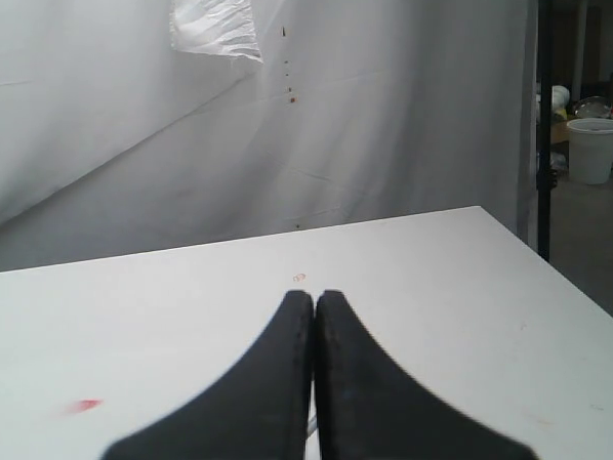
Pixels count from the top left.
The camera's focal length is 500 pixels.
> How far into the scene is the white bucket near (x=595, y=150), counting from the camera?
roughly 211.8 centimetres
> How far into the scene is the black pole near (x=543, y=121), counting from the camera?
roughly 85.0 centimetres
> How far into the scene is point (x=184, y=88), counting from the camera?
roughly 82.6 centimetres
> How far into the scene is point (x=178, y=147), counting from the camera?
roughly 86.3 centimetres
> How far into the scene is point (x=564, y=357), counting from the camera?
roughly 42.5 centimetres
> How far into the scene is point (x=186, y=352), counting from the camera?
roughly 48.0 centimetres
